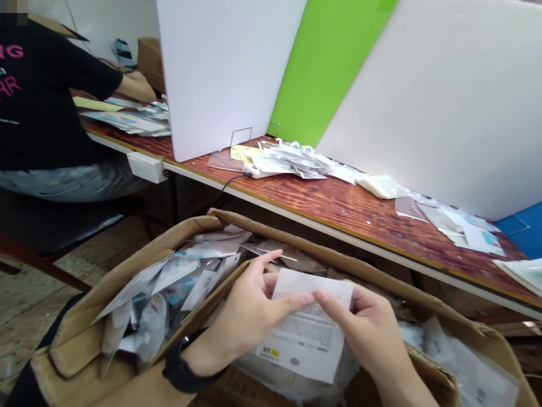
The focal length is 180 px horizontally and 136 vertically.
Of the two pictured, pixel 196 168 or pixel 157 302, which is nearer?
pixel 157 302

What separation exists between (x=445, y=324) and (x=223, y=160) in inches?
29.60

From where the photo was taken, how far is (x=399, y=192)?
2.133 ft

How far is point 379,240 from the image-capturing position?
0.428 metres

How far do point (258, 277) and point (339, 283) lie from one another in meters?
0.094

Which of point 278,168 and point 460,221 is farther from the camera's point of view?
point 460,221

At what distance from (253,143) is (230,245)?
60.4cm

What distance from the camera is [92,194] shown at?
0.576 meters

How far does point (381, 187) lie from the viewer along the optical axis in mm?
629

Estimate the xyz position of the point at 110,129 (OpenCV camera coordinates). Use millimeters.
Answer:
(-466, -285, 513)

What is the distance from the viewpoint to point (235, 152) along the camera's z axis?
634mm

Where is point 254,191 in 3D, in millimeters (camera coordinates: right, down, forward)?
(-43, -42, 458)

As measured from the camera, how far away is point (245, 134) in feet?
2.300

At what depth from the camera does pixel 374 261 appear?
4.353 ft

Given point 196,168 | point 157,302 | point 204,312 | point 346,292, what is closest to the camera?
point 346,292

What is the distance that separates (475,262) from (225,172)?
2.413ft

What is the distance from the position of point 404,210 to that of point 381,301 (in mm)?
577

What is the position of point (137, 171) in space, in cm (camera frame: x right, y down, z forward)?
(-36.9, -11.7, 48.8)

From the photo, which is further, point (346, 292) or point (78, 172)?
point (78, 172)

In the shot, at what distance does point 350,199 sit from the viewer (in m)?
0.568

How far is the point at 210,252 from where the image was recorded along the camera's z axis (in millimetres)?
378

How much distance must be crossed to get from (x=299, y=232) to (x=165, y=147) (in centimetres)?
109.2

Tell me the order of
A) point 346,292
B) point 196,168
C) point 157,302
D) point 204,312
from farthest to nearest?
point 196,168 → point 157,302 → point 204,312 → point 346,292
